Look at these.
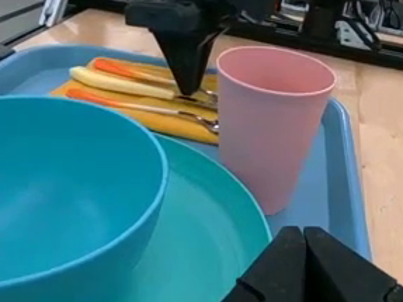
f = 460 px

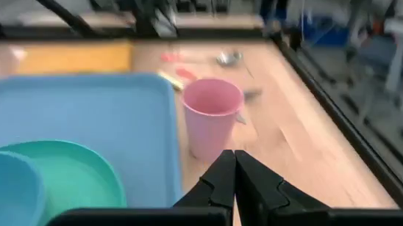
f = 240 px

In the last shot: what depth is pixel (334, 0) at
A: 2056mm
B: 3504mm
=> B: 3504mm
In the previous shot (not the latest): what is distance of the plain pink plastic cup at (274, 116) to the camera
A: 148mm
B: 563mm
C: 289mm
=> C: 289mm
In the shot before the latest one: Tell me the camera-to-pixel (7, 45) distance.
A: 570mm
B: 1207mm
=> A: 570mm
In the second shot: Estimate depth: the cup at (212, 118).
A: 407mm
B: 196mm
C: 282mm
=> C: 282mm
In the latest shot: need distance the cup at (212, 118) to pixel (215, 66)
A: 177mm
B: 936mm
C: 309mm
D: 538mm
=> C: 309mm
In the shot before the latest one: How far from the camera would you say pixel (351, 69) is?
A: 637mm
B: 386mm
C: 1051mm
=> A: 637mm
